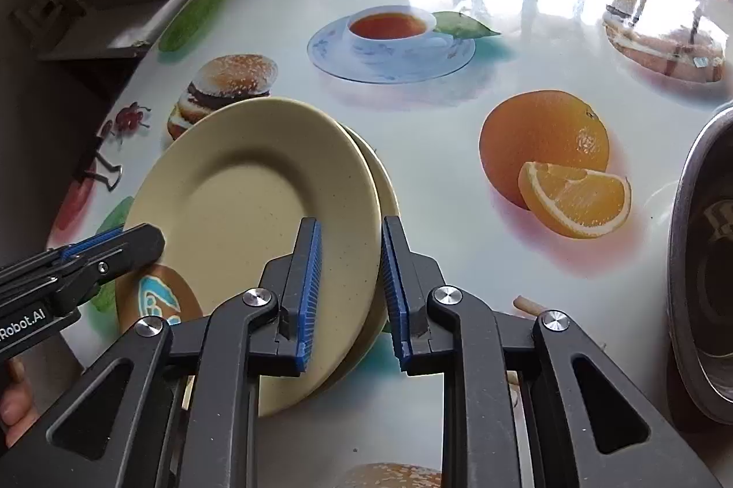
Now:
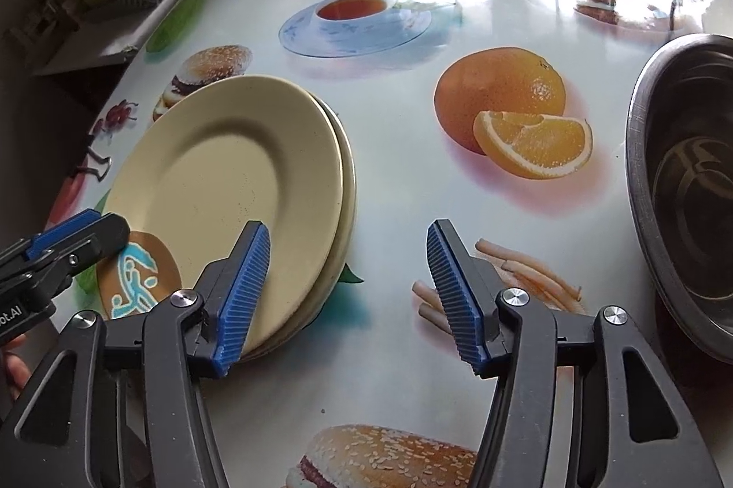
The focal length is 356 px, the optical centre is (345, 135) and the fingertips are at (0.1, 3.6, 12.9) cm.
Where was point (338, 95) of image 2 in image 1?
[376, 128]
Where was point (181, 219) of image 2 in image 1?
[204, 255]
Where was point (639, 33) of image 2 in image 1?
[680, 83]
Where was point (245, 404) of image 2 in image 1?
[279, 439]
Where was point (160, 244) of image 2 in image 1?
[182, 281]
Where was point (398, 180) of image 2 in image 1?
[441, 230]
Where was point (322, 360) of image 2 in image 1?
[358, 404]
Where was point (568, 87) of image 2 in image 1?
[612, 141]
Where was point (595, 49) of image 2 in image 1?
[638, 99]
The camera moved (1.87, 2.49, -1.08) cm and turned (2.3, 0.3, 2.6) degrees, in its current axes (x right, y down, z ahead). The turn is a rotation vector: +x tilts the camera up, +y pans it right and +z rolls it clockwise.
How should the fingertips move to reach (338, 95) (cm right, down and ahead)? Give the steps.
Same point in image 1: (376, 128)
Lens distortion: small
Corrected for the turn = (376, 128) rotated by (-2.3, -0.3, -2.6) degrees = (374, 141)
Shift in y = 141 - 95 = 46 px
Pixels from centre = 141 - 135 = 6 px
Depth = (focal length * move down - pixels from centre * move ahead) / shift = (356 * 2.49 - 6 * (-1.08)) / 46 = (886.44 - (-6.48)) / 46 = 892.92 / 46 = 19.4 cm
Right of the camera = (x - centre x) * depth / focal length = (338 - 345) * 19.4 / 356 = -0.4 cm
Down from the camera = (y - centre y) * depth / focal length = (95 - 135) * 19.4 / 356 = -2.2 cm
Offset = (right, down, depth) - fingertips = (-0.4, -2.2, 19.4) - (0.1, 3.6, 12.9) = (-0.5, -5.8, 6.5) cm
Is that point where the fingertips would close? no
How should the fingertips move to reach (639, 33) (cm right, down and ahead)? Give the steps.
Same point in image 1: (680, 83)
Lens distortion: too large to triangulate
Depth ~ 14.1 cm
Right of the camera ~ 16.3 cm
Down from the camera ~ -5.7 cm
Offset = (right, down, depth) - fingertips = (16.3, -5.7, 14.1) - (0.1, 3.6, 12.9) = (16.2, -9.3, 1.2) cm
Is that point where the fingertips would close? no
